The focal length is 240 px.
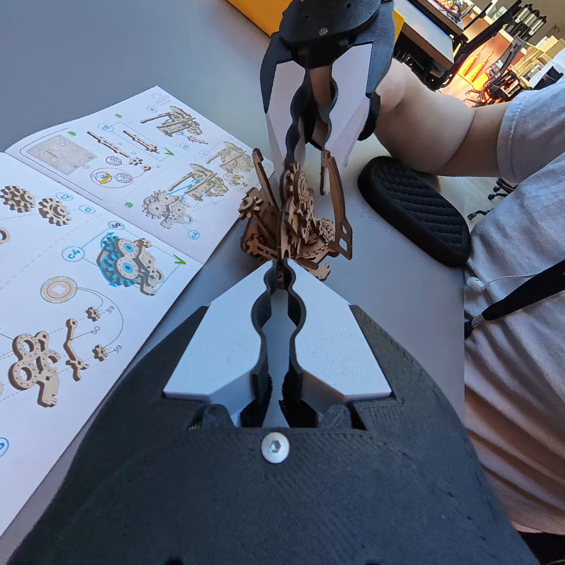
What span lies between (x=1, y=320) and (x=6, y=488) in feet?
0.24

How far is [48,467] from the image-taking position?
0.10 meters

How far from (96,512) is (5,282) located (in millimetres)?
141

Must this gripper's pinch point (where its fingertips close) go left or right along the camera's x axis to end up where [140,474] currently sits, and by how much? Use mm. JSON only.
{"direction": "left", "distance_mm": 27}

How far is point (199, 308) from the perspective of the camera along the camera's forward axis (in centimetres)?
9.5

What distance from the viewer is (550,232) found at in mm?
244

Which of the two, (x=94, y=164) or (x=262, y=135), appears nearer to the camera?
(x=94, y=164)

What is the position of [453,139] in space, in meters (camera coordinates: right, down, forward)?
(0.250, -0.208, 0.345)

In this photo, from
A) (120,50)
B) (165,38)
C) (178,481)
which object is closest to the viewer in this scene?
(178,481)

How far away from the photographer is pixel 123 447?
0.05 metres

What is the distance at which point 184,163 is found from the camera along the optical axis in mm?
208

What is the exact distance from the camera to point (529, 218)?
26.6cm

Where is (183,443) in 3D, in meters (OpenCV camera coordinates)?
(-0.021, 0.034, 0.051)

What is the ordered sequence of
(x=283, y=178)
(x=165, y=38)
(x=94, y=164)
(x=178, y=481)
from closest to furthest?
(x=178, y=481) < (x=283, y=178) < (x=94, y=164) < (x=165, y=38)

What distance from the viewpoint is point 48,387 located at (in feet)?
0.37

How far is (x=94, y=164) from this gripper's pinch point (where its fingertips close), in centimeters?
15.3

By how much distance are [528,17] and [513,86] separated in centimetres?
170.9

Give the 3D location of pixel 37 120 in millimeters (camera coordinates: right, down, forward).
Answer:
(-176, -117, 170)

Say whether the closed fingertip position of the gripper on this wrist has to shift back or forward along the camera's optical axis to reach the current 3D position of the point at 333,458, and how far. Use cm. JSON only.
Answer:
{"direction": "back", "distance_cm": 10.4}

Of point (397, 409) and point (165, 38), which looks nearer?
point (397, 409)

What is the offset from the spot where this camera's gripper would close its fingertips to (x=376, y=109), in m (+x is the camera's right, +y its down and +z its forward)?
(0.069, -0.111, 0.020)

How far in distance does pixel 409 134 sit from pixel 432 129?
3.1 centimetres

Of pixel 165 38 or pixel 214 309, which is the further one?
pixel 165 38

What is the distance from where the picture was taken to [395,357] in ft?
0.24

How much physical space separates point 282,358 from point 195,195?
0.15 metres

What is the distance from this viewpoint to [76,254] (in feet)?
0.46

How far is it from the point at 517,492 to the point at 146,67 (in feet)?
1.96
